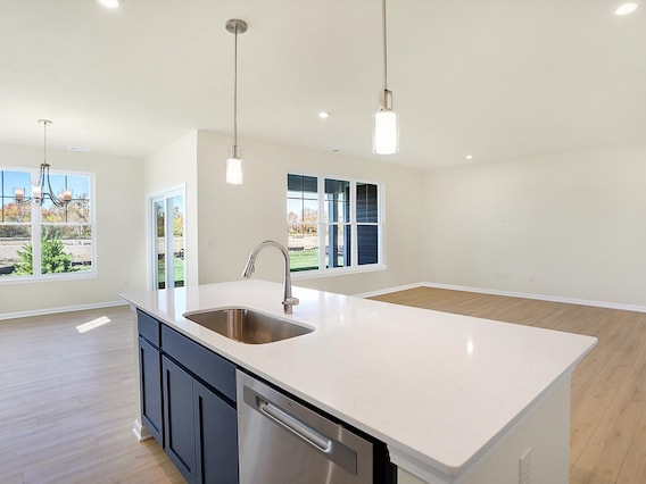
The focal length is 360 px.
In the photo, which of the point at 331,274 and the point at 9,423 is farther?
the point at 331,274

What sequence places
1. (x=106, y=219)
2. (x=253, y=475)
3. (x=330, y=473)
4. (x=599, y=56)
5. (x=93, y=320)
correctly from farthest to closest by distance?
(x=106, y=219), (x=93, y=320), (x=599, y=56), (x=253, y=475), (x=330, y=473)

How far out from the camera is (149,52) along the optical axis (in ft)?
8.55

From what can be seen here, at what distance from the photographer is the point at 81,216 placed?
580 centimetres

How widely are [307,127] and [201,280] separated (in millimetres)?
2388

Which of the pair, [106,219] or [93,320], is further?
[106,219]

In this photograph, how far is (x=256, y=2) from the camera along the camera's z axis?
2.09 m

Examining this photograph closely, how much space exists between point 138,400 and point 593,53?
162 inches

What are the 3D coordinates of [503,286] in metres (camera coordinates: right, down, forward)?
(3.45, 0.86, 7.01)

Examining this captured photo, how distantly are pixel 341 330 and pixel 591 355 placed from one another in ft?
11.6

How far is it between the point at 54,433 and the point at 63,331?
276 centimetres

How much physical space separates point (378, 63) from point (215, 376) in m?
2.56

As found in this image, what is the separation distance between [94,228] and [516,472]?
6.59 m

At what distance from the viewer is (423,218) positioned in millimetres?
8143

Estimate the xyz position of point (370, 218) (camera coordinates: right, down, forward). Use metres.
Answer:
(0.91, -0.46, 7.03)

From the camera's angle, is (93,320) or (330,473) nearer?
(330,473)

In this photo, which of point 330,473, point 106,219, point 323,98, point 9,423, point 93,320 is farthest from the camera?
point 106,219

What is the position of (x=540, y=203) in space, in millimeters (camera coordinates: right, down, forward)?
(3846, -675, 6495)

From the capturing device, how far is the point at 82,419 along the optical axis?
244 centimetres

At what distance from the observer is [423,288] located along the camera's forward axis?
7.85 m

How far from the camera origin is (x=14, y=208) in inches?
206

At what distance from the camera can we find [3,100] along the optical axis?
3.43 metres

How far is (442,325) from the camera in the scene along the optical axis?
1650 mm
